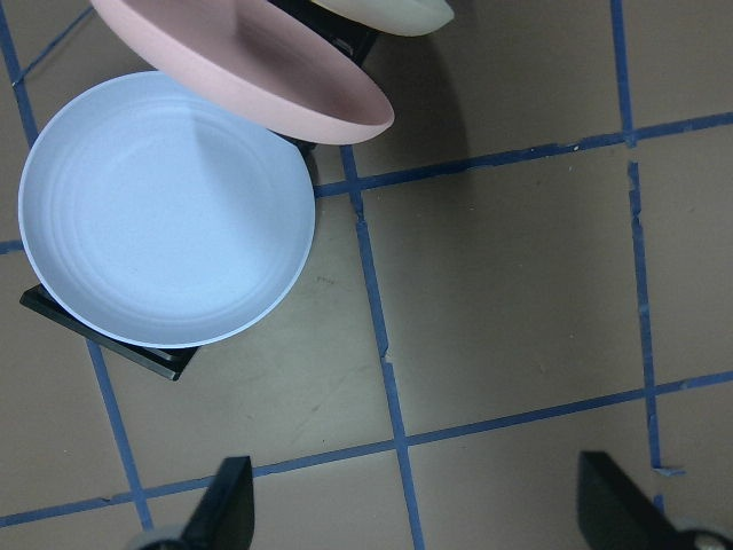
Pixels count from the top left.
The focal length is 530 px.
> Give the depth of the spot at <331, 448> relative to the camera.
(1) 4.9 cm
(2) 48.7 cm
(3) 22.7 cm
(4) 10.6 cm
2
> the spot at <119, 309> vs the spot at <636, 323>, which is further away
(1) the spot at <636, 323>
(2) the spot at <119, 309>
1
> Distance of the spot at <401, 249> from the lens?
(1) 30.6 cm
(2) 20.4 cm
(3) 45.8 cm
(4) 13.6 cm
3
